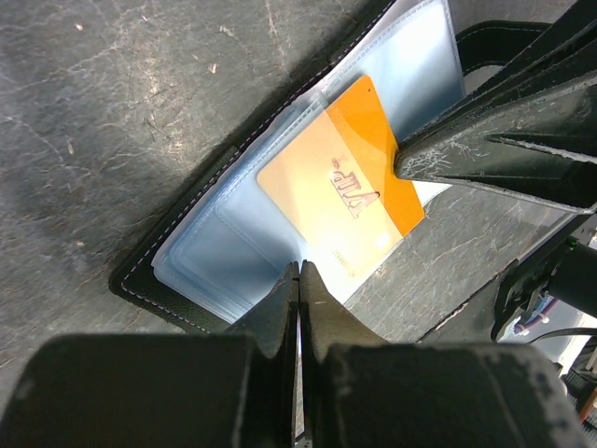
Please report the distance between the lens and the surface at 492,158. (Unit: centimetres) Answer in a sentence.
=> The z-distance from the camera to the surface at 492,158 is 14.2 cm.
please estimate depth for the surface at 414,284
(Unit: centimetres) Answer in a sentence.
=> The surface at 414,284 lies at roughly 23.7 cm from the camera.
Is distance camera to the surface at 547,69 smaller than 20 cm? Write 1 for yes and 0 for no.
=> 1
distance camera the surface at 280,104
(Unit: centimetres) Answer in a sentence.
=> Seen from the camera, the surface at 280,104 lies at a depth of 12.4 cm.
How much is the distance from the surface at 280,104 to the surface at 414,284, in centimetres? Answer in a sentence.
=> The estimated distance from the surface at 414,284 to the surface at 280,104 is 15.9 cm.
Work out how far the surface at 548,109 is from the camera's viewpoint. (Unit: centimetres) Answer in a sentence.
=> Along the camera's viewing axis, the surface at 548,109 is 12.3 cm out.
